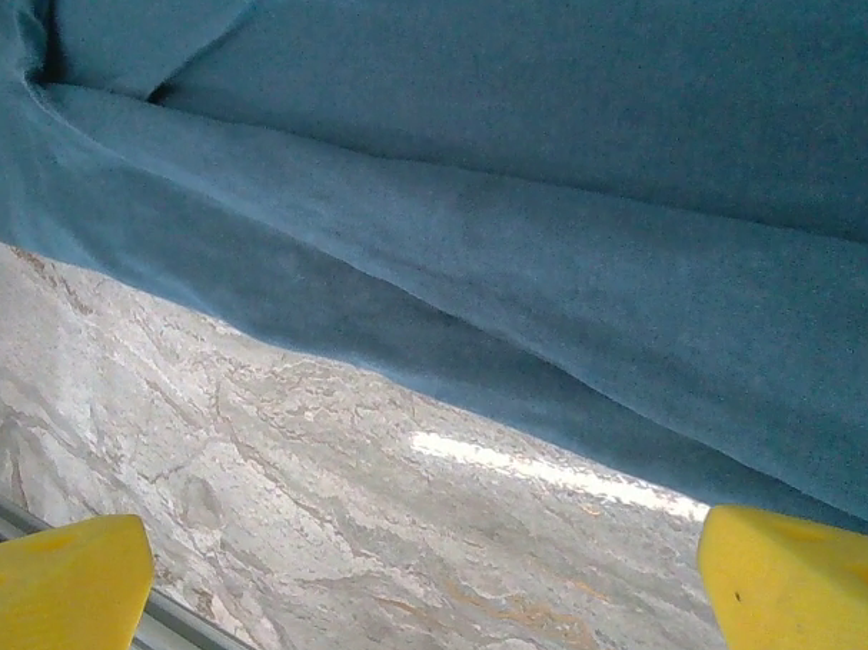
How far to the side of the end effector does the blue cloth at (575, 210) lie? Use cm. About 4.2 cm to the right.
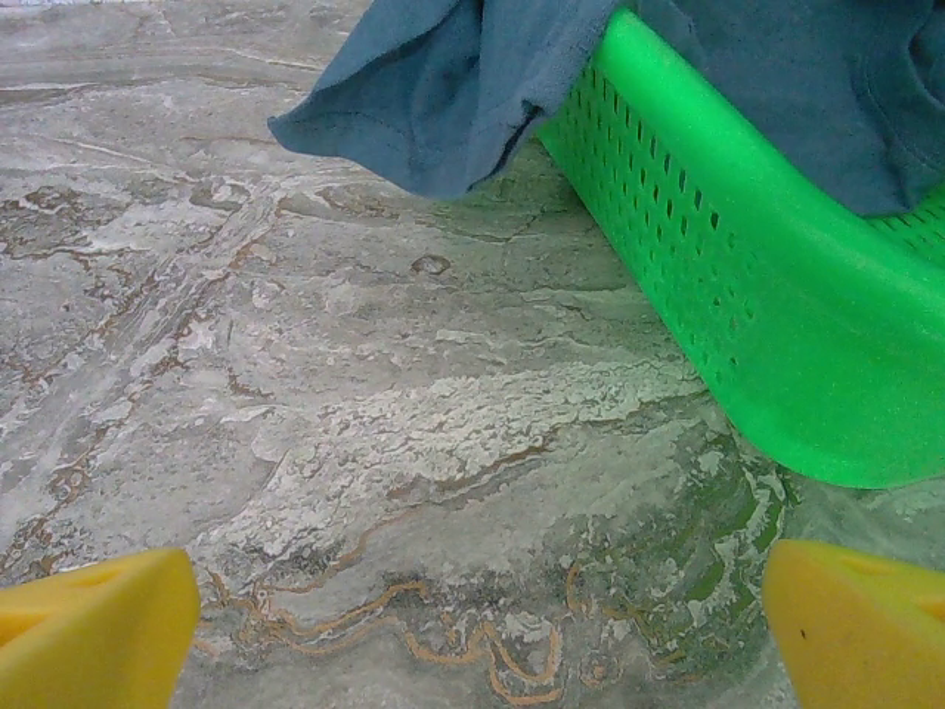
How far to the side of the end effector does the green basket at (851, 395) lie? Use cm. About 7.1 cm to the right.
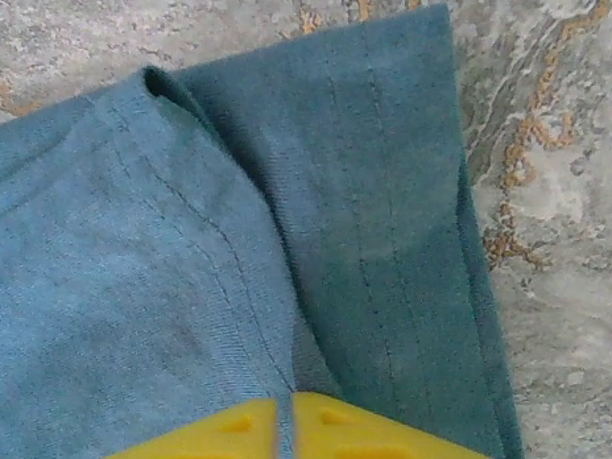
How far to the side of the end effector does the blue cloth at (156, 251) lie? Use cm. About 2.7 cm to the left.
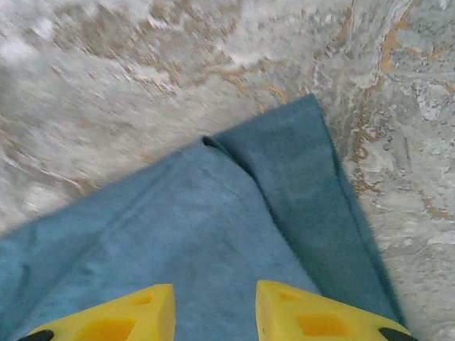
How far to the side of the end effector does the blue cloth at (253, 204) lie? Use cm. About 1.9 cm to the right.
